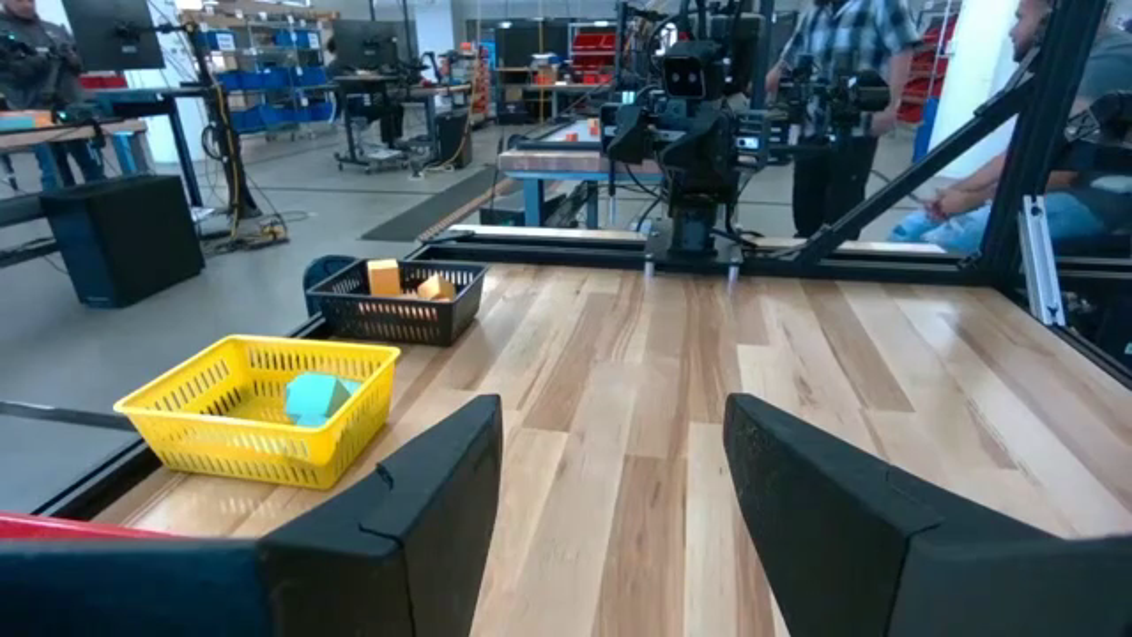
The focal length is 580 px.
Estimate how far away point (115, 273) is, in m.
2.793
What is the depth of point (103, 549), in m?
0.035
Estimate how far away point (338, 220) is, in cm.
393.6
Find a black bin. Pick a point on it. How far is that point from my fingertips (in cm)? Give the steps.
Where the fingertips would meet: pixel (623, 424), depth ≈ 11.0 cm
Black bin: pixel (367, 317), depth ≈ 56.8 cm
Ahead = object depth − fingertip depth = 56.8 − 11.0 = 45.8 cm
Right of the fingertips ≈ -21.1 cm
Down from the fingertips ≈ -2.5 cm
Total distance = √(ahead² + right² + down²) = √(45.8² + (-21.1)² + (-2.5)²) = 50.5 cm
